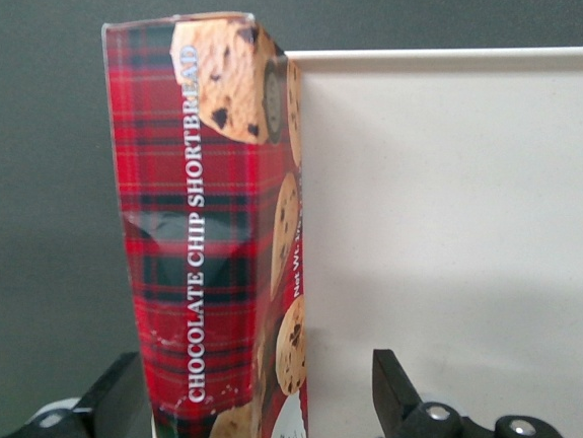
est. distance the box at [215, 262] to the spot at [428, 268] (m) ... 0.120
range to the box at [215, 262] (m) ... 0.104
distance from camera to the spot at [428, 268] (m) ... 0.188
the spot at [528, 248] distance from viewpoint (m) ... 0.182
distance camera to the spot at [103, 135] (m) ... 0.192
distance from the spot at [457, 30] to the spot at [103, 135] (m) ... 0.170
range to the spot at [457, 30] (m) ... 0.169
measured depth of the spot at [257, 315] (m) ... 0.111
